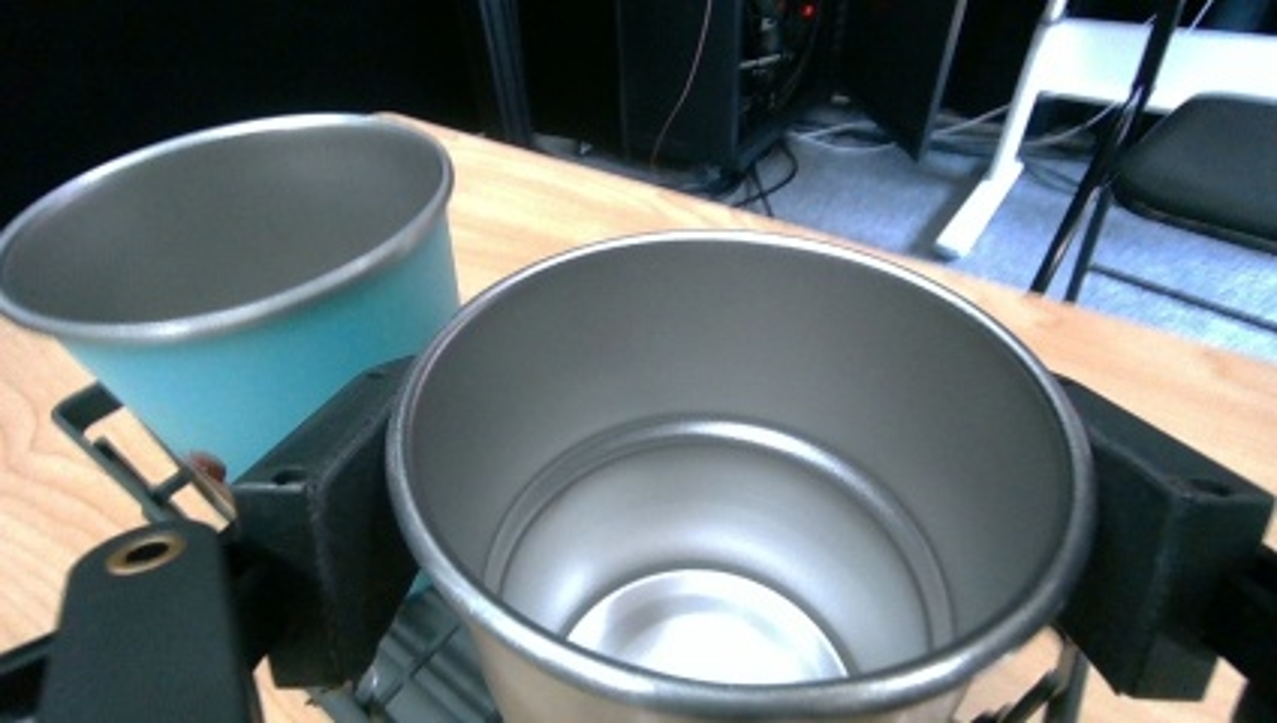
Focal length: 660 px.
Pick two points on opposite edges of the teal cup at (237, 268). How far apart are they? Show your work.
Actual span ≈ 8.0 cm
Edge pixels: (90, 370), (428, 138)
Apparent span = √((428 - 90)² + (370 - 138)²) = 410 px
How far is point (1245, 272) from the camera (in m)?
1.34
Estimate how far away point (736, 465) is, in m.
0.12
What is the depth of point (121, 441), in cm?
30.5
